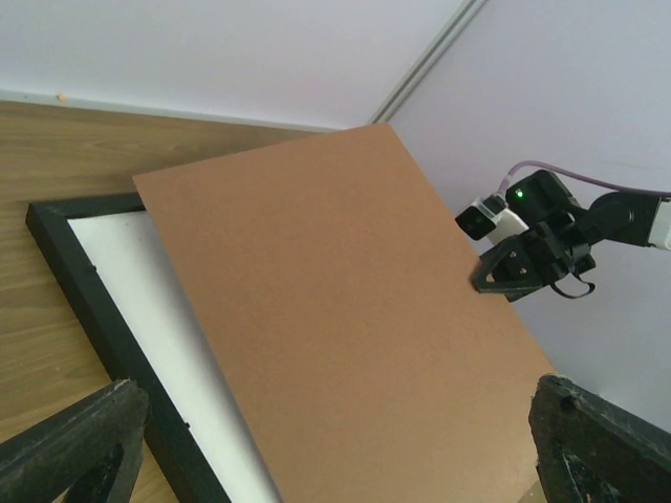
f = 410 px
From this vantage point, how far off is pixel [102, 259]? About 336 mm.
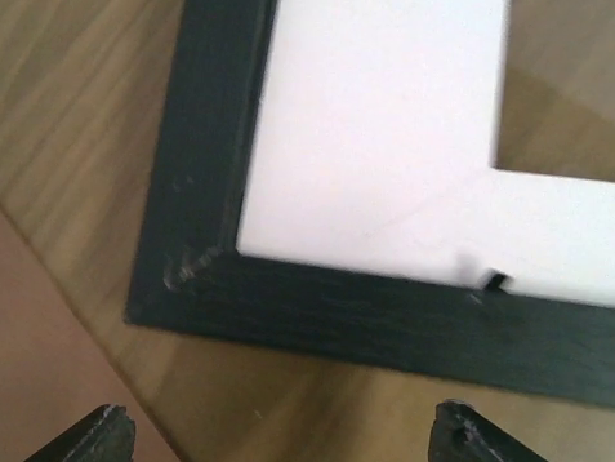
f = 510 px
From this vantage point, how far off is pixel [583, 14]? About 130 mm.
